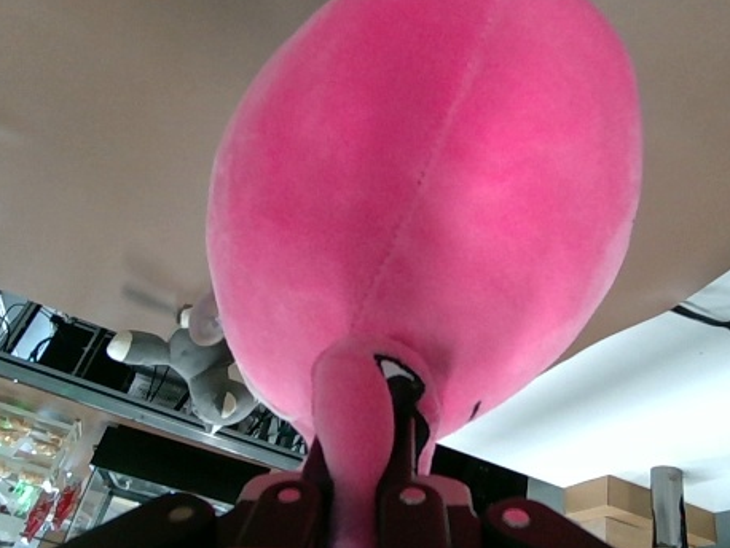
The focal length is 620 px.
Q1. Which is nearer to us in this shot, the point at column 361, row 21 or the point at column 230, row 50?
A1. point at column 361, row 21

Q2. How far away from the viewer does the point at column 192, row 524 sit, in cm? Number only.
A2. 11.4

Q3. How far away from the viewer does the point at column 112, row 437 sit, in cm? Number only.
A3. 193.2

Q4. Ranking the point at column 667, row 284 and the point at column 185, row 528 by distance from the camera, which comes out farther?
A4. point at column 667, row 284

